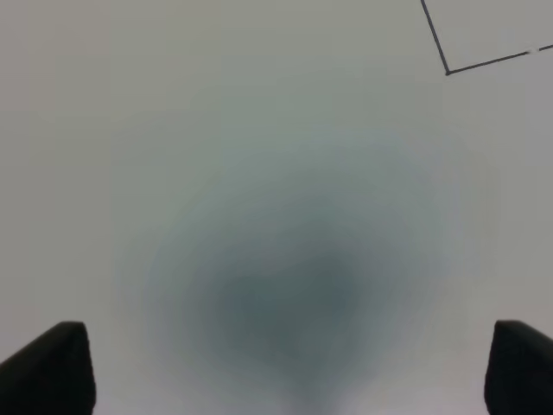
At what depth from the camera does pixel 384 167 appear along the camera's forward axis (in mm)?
376

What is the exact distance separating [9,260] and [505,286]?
13.54 inches

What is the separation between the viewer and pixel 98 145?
389mm

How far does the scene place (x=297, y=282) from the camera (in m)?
0.363

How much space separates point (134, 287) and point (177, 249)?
39 millimetres

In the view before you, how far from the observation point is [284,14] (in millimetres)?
401

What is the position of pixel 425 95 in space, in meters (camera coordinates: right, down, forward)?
(0.105, -0.084, 0.385)

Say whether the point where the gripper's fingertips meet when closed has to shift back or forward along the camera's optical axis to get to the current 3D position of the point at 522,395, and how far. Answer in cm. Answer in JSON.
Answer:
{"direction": "back", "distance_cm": 2.2}

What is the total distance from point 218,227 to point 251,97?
0.331ft

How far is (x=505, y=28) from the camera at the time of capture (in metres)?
0.391

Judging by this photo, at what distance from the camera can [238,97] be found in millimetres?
391

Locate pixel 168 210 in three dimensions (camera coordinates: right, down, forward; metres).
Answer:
(-0.081, 0.000, 0.377)

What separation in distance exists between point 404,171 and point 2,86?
308 millimetres

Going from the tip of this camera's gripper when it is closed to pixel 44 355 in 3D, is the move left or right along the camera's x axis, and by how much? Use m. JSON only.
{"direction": "left", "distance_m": 0.050}

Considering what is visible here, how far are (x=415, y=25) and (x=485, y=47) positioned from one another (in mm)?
54

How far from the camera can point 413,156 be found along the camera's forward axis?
0.377 meters

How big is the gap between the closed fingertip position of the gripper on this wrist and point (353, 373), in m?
0.242

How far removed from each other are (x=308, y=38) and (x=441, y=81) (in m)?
0.103

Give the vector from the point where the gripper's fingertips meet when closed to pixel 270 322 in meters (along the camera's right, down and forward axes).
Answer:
(-0.011, 0.047, 0.235)

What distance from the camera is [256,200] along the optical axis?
37.6 centimetres

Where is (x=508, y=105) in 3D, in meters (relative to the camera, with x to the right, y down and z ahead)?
(0.163, -0.075, 0.380)

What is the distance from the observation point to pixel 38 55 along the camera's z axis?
0.404 meters
